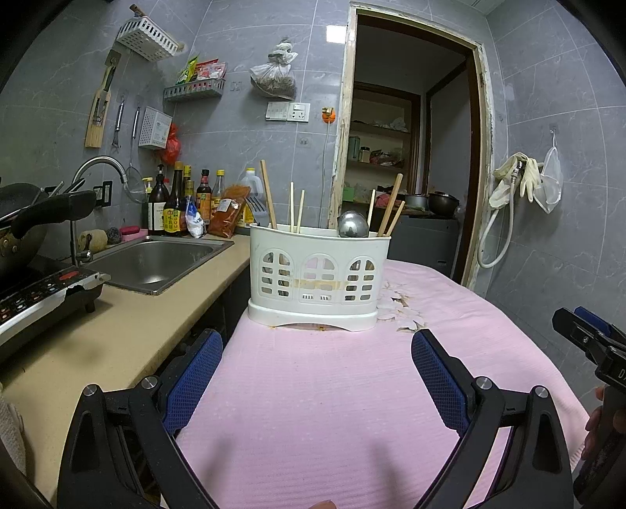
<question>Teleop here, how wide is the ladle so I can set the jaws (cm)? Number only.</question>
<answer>3.9</answer>
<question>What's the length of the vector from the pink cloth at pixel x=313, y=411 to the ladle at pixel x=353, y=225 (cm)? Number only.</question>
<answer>21.5</answer>
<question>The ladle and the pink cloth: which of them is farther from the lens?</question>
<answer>ladle</answer>
